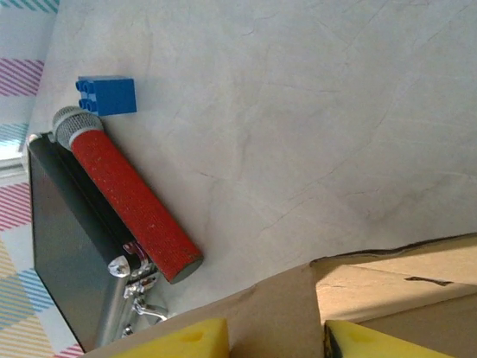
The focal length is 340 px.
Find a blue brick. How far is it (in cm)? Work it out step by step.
Location: (108, 95)
Endpoints: (106, 76), (106, 116)
Span in pixels = 116 − 76 = 40 px
Real span ≈ 3.5 cm
Distance = focal length × real span ÷ span in pixels = 340 × 3.5 ÷ 40 = 29.8 cm
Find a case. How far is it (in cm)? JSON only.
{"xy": [67, 251], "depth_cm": 40.7}
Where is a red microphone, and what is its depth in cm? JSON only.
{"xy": [127, 194], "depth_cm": 33.7}
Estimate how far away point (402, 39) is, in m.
0.166
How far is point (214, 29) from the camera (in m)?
0.241
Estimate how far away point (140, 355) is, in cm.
7.1
